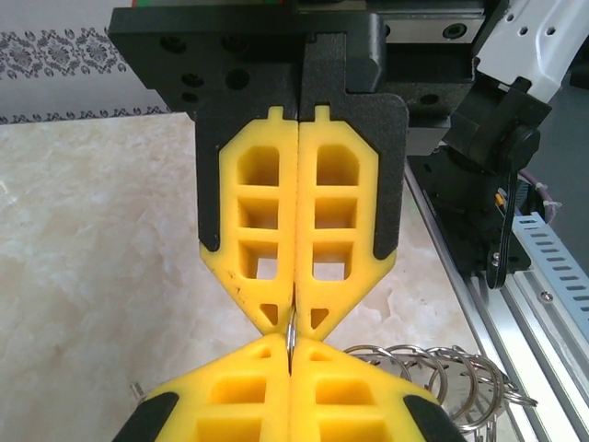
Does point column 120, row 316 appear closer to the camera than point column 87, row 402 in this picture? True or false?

false

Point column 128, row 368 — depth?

I'd say 299 mm.

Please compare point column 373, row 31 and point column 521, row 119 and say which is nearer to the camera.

point column 373, row 31

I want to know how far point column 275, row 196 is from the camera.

Looks like 92 mm.

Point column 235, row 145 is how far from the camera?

Around 92 mm.

